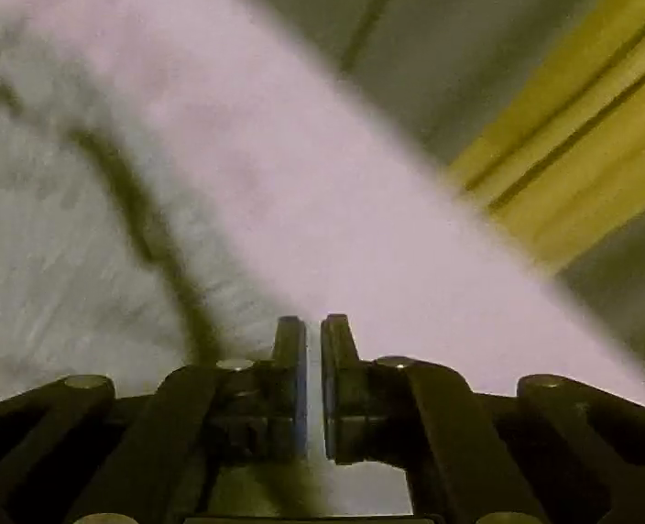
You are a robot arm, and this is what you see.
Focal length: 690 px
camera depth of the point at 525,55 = 1062 mm.
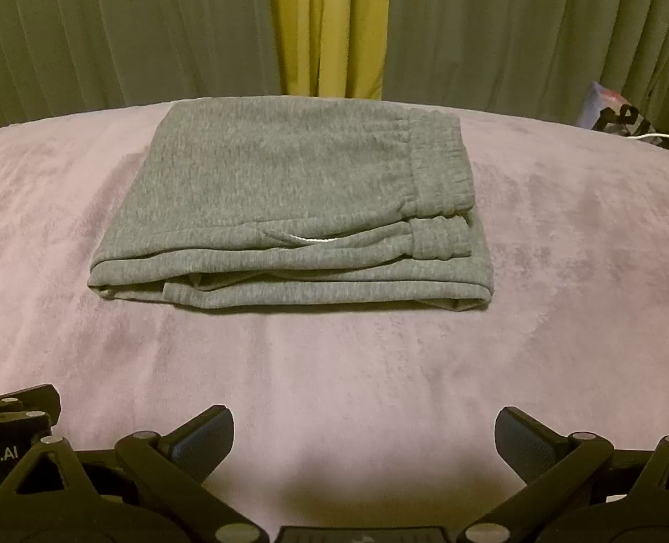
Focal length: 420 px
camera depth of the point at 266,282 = 354 mm.
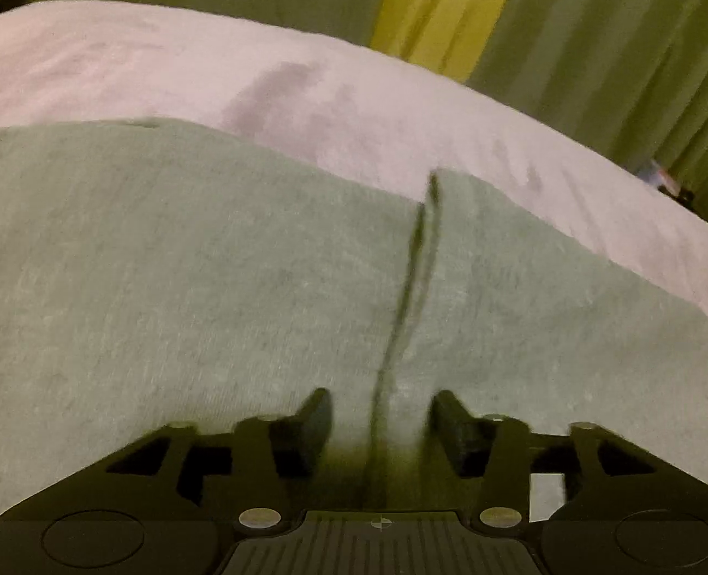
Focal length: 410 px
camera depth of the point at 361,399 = 145 mm.
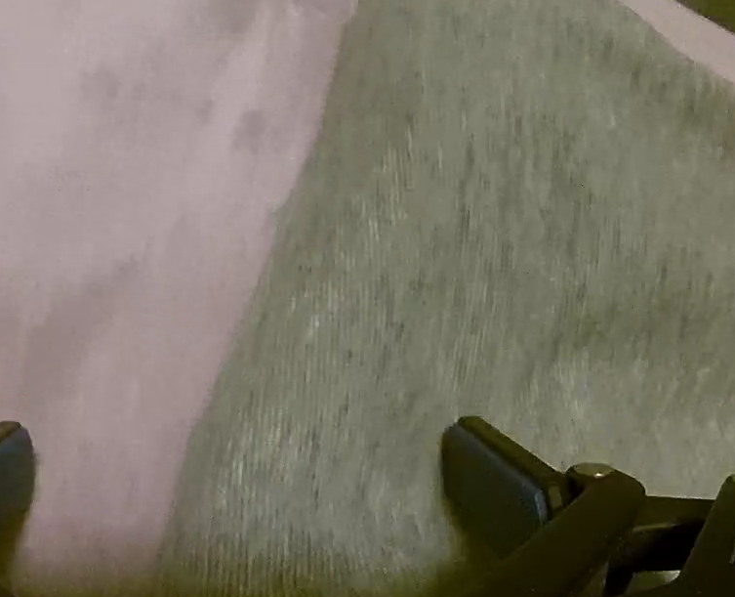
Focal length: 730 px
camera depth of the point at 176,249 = 215 mm.
